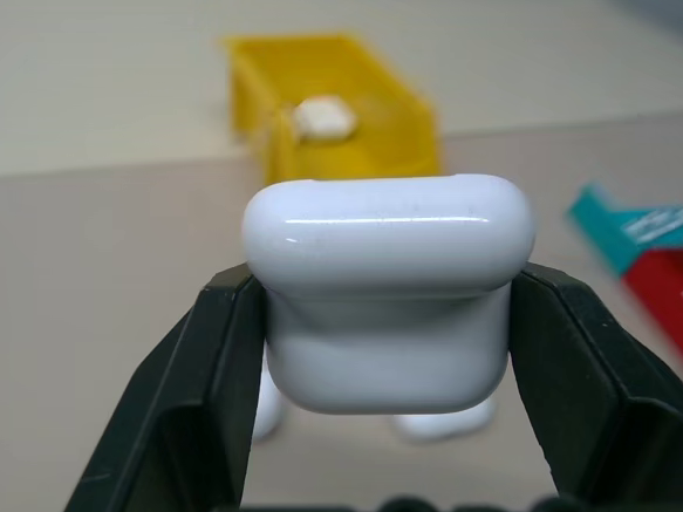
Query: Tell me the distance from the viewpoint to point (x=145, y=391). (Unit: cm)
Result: About 6.4 centimetres.
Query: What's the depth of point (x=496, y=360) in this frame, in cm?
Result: About 9.0 centimetres.
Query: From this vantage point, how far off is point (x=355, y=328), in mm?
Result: About 89 millimetres.
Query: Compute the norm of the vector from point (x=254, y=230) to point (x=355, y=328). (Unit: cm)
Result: About 2.7 centimetres.
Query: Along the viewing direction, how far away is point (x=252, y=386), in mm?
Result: About 84 millimetres.
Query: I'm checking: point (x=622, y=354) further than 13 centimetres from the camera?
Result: No.
